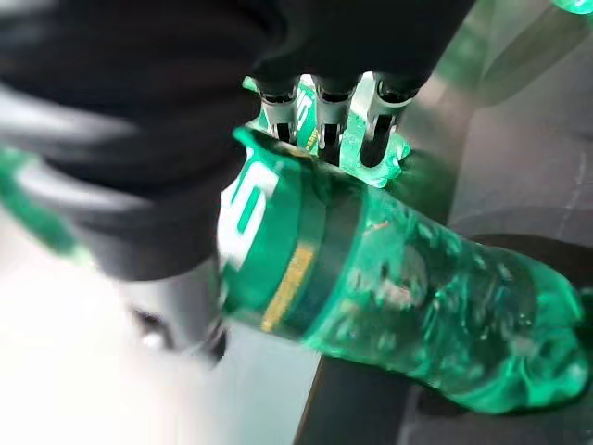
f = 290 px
* **the point at x=276, y=325 observed depth:** 103 mm
* **the point at x=204, y=236 or the point at x=571, y=186 in front:** The point at x=204, y=236
* **depth reading for the point at x=509, y=146:** 212 mm
* **depth gap the point at x=411, y=336 vs the point at x=440, y=52:** 25 mm
* **measured depth of the point at x=195, y=325:** 88 mm
* **the point at x=440, y=52–the point at x=509, y=146 distance:** 178 mm
